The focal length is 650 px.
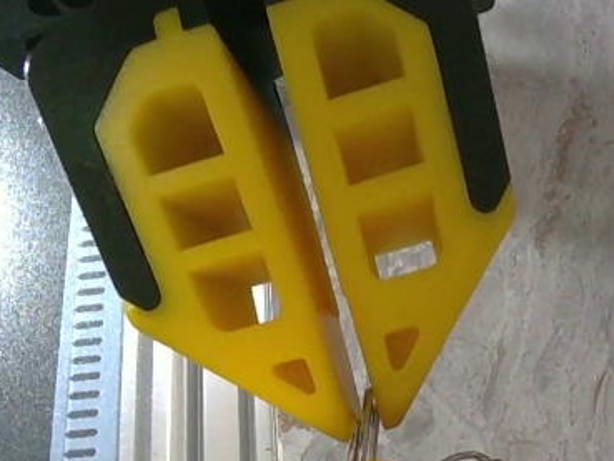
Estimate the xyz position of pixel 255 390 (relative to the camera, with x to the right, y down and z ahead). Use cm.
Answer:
(-0.7, 2.3, 9.2)

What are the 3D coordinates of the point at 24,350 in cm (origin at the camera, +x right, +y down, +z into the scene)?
(-17.3, 7.4, 40.3)

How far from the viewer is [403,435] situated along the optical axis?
35.1 centimetres

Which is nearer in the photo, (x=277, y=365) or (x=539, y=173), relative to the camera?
(x=277, y=365)

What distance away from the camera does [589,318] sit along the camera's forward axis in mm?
365

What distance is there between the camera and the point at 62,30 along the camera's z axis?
88 mm

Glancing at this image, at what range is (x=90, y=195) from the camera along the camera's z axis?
89mm

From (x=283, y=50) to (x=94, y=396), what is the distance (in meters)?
0.347

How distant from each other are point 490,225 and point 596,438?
304 millimetres

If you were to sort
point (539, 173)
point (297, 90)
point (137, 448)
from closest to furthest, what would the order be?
point (297, 90) < point (137, 448) < point (539, 173)

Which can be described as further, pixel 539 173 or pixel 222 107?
pixel 539 173

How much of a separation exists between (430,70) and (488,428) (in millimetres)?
305

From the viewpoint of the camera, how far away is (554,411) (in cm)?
34.5

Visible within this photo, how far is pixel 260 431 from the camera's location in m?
0.362

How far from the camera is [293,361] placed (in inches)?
3.68

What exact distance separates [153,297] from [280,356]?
1.9 cm

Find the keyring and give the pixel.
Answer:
(365,430)

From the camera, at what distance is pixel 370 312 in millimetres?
89
